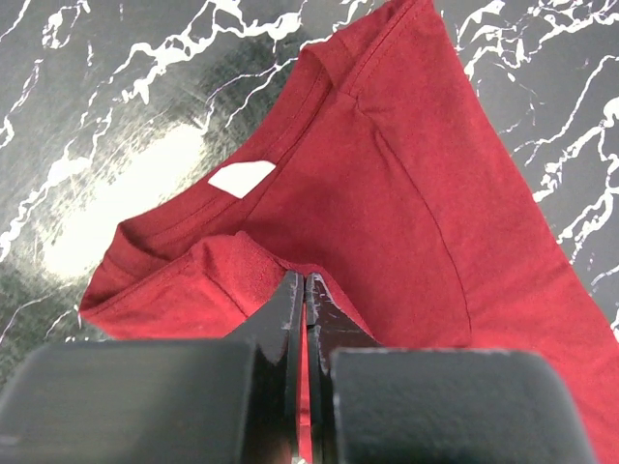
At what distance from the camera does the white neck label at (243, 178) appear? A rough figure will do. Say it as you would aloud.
twenty-four centimetres

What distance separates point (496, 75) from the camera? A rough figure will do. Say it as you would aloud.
twenty-five centimetres

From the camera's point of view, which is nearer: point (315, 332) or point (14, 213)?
point (315, 332)

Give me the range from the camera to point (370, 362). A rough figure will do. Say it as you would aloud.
three centimetres

